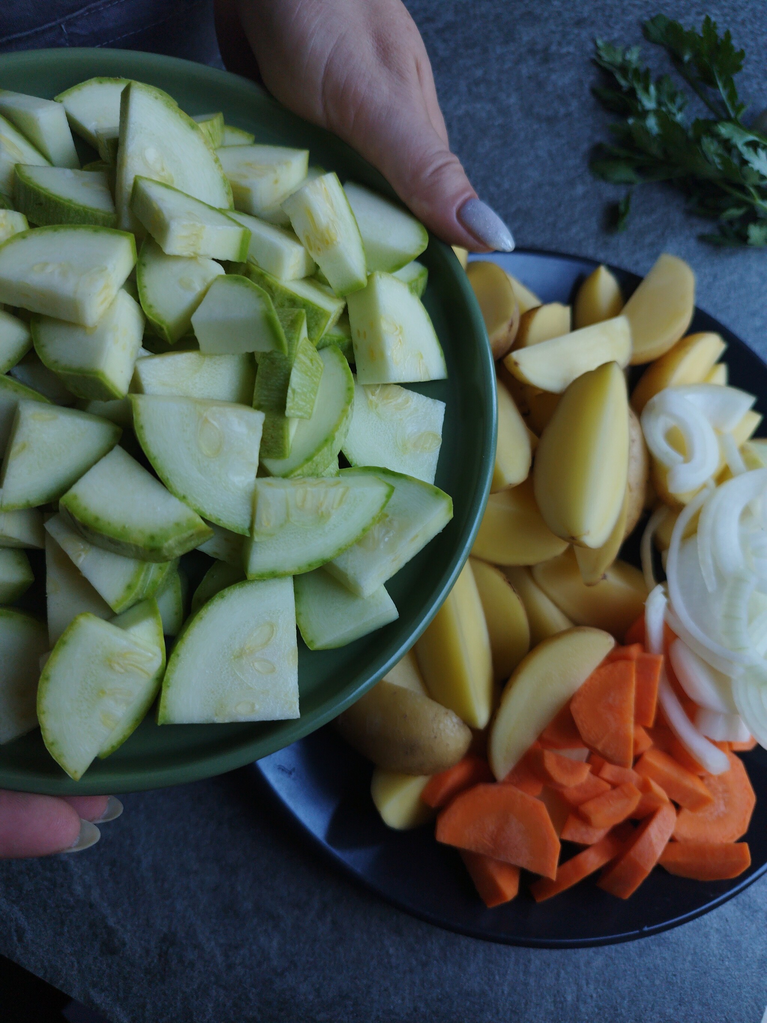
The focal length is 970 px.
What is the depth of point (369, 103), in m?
0.335
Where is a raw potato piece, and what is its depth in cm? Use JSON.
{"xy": [458, 654], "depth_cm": 36.5}
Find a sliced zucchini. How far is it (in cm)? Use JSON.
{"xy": [92, 690], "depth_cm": 25.7}
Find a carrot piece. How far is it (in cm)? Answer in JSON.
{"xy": [501, 827], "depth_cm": 37.3}
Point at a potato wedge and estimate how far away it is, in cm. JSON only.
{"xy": [541, 690], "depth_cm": 37.7}
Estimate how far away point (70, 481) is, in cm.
26.1
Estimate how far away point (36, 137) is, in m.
0.282
